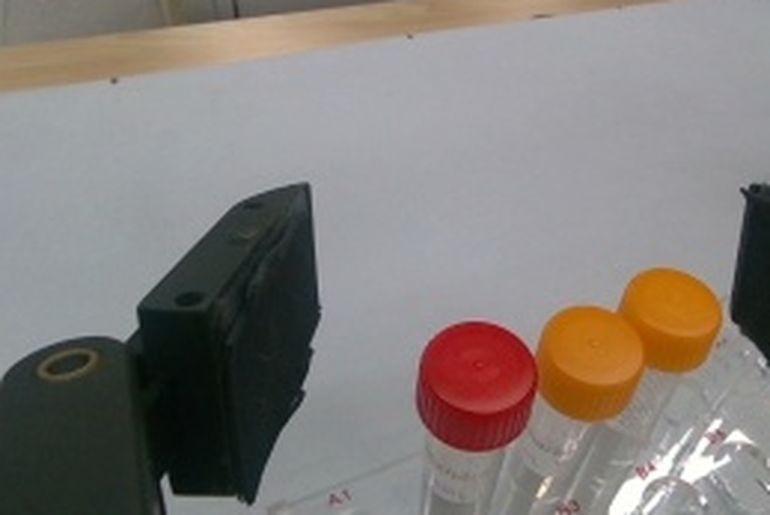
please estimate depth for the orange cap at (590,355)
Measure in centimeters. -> about 12.4 cm
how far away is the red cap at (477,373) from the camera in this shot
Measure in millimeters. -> about 112 mm
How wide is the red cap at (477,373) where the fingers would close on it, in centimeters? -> about 2.0 cm
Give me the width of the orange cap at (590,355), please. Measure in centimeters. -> about 2.0 cm
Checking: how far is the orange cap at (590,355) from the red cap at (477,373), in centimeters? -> about 2.5 cm
